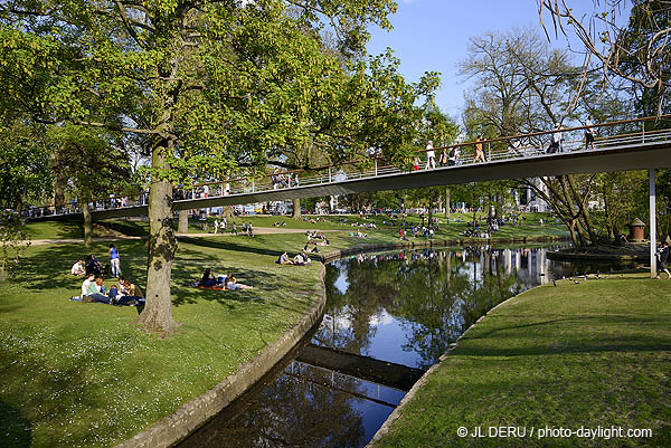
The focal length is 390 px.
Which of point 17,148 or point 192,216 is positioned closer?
point 17,148

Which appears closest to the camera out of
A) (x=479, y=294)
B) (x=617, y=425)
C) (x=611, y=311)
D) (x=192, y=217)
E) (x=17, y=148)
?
(x=617, y=425)

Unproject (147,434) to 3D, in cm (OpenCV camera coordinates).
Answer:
(-351, 392, 726)

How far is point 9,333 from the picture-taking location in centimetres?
990

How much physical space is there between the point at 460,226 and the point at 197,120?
64289 millimetres

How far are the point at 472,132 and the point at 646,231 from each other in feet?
74.4

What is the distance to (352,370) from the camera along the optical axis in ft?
39.6

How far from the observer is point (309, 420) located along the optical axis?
920 cm

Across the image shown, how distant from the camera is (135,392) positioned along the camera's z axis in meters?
8.27

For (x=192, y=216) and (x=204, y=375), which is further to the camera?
(x=192, y=216)

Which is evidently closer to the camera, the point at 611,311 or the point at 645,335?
the point at 645,335

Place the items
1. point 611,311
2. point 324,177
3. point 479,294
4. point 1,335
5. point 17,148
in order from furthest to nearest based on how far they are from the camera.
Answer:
point 324,177, point 479,294, point 17,148, point 611,311, point 1,335

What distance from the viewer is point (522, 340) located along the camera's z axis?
10.7m

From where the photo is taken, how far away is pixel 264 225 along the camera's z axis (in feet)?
183

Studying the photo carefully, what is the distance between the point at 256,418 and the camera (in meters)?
9.16

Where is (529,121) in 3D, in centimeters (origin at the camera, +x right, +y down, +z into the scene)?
(1757, -932, 3531)

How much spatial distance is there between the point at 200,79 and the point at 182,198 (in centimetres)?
2060

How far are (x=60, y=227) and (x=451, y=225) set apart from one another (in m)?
56.8

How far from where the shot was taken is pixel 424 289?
23.3 m

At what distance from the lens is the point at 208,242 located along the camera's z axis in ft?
114

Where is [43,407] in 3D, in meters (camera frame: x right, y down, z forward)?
(-5.58, 3.50, 7.43)

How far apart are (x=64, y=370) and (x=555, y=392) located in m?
10.2

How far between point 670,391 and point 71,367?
11.7 m
